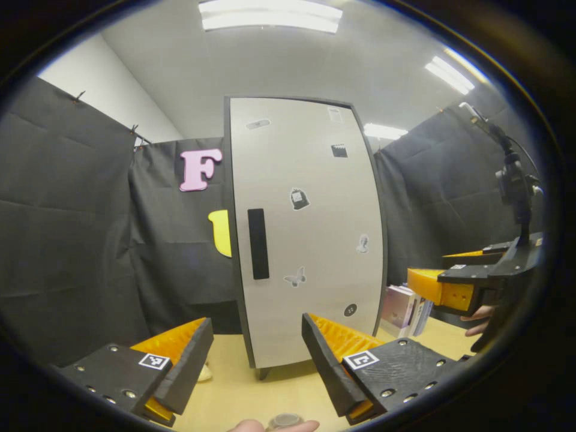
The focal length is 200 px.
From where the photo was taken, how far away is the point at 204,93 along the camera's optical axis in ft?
5.10

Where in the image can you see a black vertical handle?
[259,243]

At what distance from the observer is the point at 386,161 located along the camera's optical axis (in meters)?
1.27

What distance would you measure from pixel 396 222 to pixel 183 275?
1.29 metres

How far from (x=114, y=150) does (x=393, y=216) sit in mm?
1686

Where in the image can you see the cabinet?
(306, 240)

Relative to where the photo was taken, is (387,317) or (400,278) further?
(400,278)

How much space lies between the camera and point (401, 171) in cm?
122.8

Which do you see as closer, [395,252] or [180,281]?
[180,281]

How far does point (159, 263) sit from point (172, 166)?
0.60 metres

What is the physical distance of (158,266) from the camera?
0.76 m

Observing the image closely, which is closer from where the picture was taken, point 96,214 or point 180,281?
point 96,214

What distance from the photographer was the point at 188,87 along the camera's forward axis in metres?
1.36

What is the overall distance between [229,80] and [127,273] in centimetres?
210.3

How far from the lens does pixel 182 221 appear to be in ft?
2.80

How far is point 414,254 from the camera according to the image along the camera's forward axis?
1.02 meters

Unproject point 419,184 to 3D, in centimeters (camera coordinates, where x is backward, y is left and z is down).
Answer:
(-108.3, -91.6, -24.3)

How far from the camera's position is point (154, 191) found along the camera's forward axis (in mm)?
825

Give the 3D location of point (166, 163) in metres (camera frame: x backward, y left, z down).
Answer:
(-0.884, 0.670, -0.345)
